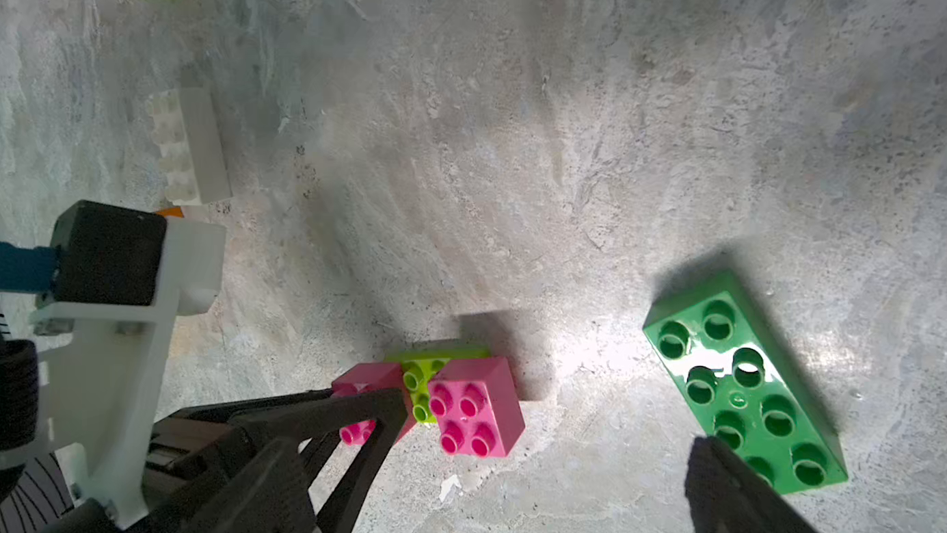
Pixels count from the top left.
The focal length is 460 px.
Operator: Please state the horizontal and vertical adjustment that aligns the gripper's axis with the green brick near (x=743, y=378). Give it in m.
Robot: You'd move 0.080 meters right and 0.025 meters down.
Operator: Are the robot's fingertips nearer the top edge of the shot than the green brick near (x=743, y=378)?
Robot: No.
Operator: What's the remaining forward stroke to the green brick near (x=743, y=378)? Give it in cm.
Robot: Approximately 4.6 centimeters.
